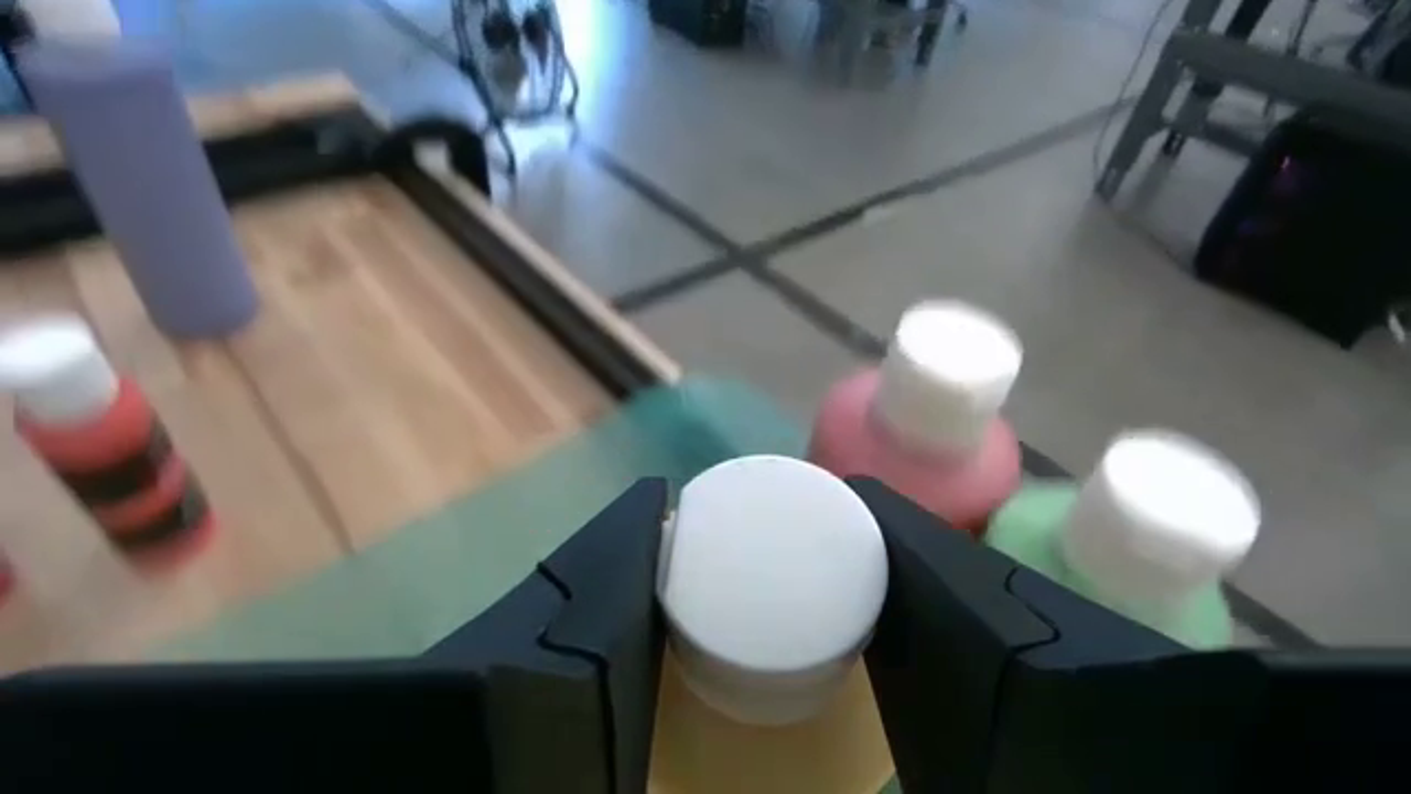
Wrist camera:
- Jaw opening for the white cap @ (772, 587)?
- Probably around 2.6 centimeters.
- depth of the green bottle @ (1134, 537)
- Somewhere near 12.7 centimeters.
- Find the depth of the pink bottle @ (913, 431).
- 15.8 centimeters.
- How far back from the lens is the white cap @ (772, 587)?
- Maybe 8.2 centimeters.
